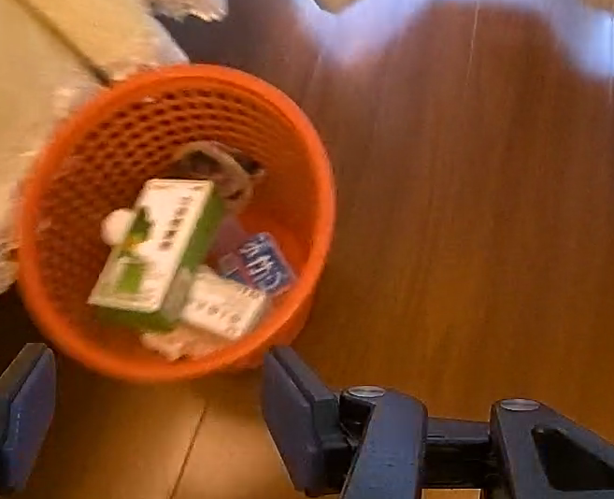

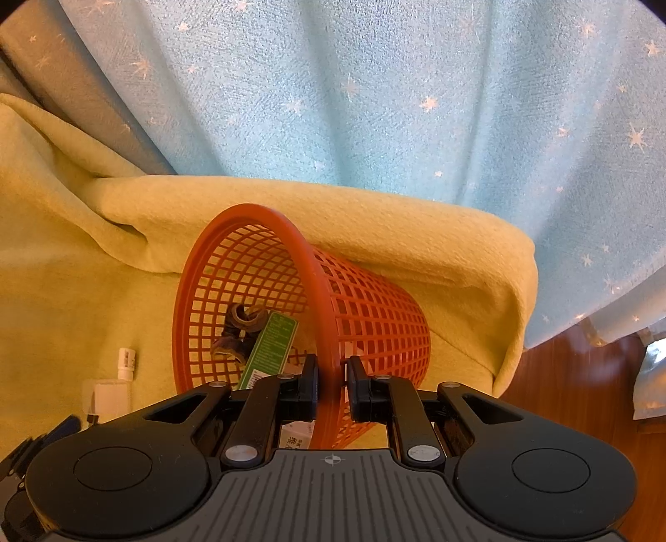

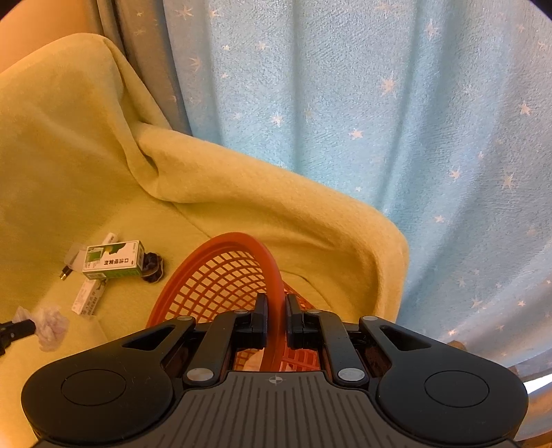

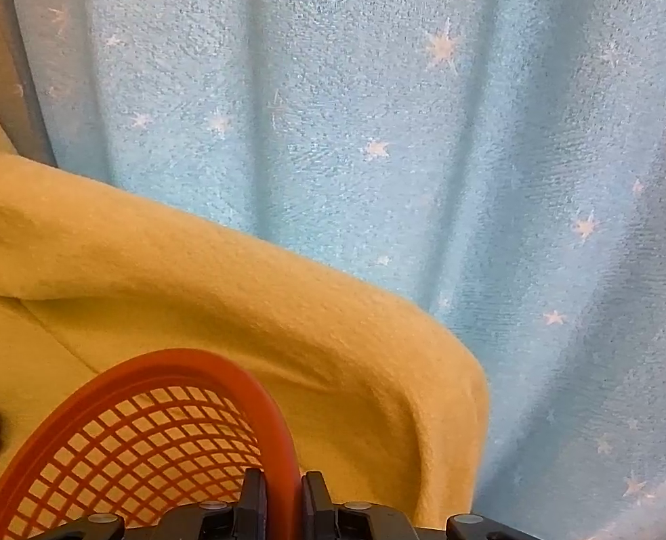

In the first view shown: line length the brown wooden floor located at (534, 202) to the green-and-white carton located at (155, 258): 36 cm.
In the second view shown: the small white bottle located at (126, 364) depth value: 36 cm.
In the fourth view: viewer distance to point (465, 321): 50 cm.
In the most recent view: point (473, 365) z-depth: 32 cm.
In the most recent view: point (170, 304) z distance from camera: 32 cm.
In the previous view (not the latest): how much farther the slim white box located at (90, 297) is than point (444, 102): 8 cm.
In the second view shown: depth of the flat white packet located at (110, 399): 36 cm.
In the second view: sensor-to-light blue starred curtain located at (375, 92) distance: 26 cm.
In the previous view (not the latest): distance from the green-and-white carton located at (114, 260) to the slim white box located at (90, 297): 9 cm.
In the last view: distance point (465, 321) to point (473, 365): 19 cm.
